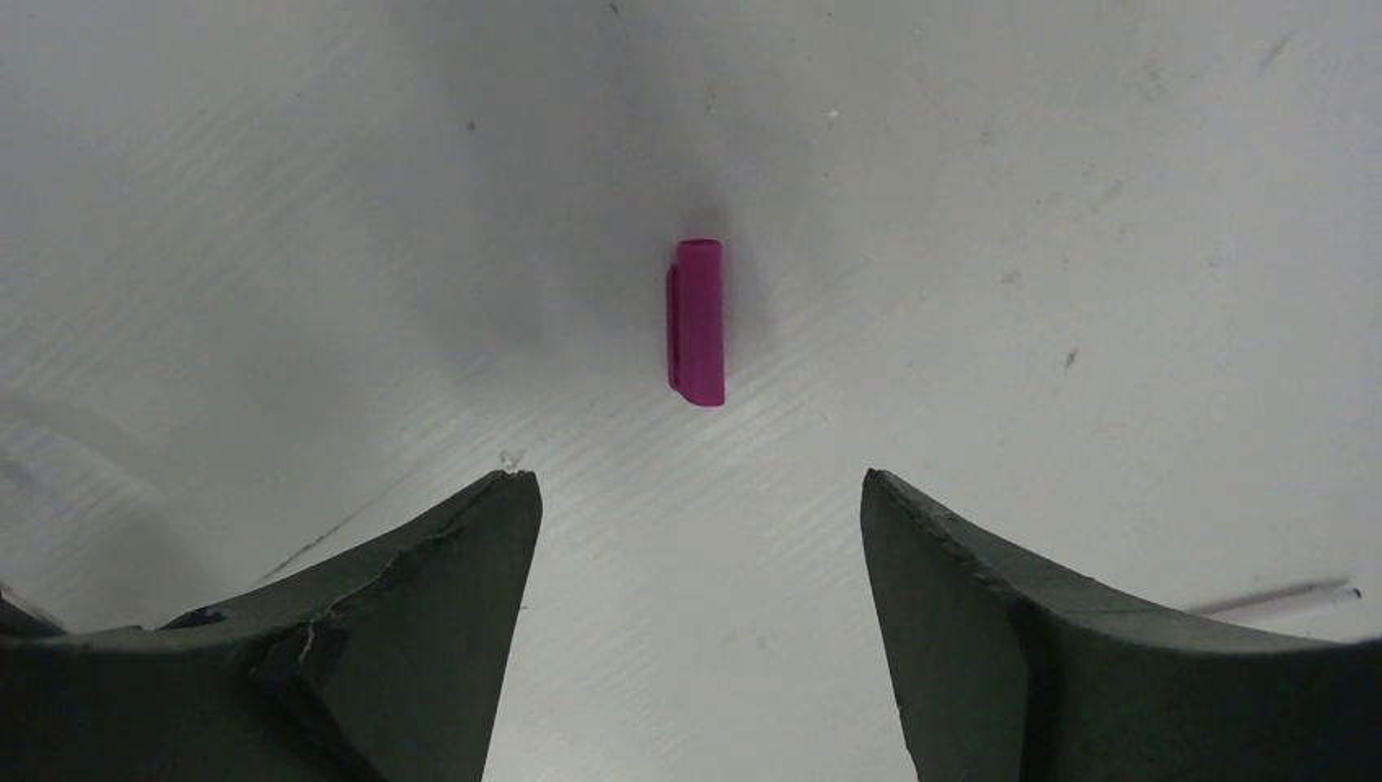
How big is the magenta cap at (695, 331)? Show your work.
Real size ≈ 4.1 cm
Endpoints: (695, 240), (695, 404)
Size in the image = 404 - 240 = 164 px
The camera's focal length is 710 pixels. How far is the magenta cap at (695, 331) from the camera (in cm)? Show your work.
Distance = focal length · real size / size in the image = 710 · 4.1 / 164 = 17.7 cm
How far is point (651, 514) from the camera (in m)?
0.20
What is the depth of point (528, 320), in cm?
17.5
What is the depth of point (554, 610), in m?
0.21
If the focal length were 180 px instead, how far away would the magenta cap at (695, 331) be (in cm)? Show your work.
Distance = focal length · real size / size in the image = 180 · 4.1 / 164 = 4.5 cm
